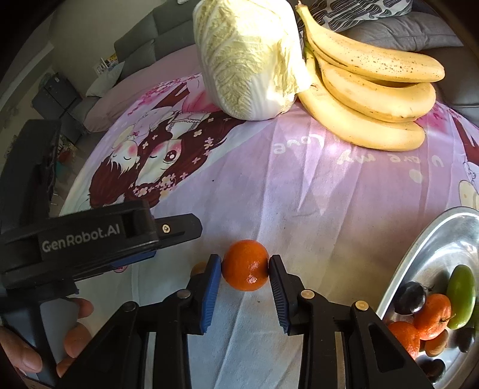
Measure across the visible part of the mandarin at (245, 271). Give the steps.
True size ≈ 3.6 cm
Edges: (244, 291), (247, 239)
Size in the image = sqrt((247 - 244)^2 + (291 - 239)^2) = 52 px
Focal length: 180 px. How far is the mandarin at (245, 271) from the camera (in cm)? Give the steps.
Distance from the camera = focal length * true size / size in the image = 180 * 3.6 / 52 = 12.5 cm
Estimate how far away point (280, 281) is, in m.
0.090
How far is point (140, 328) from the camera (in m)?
0.058
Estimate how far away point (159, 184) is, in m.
0.219
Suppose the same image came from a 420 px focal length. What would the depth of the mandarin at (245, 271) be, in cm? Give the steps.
Distance from the camera = focal length * true size / size in the image = 420 * 3.6 / 52 = 29.1 cm
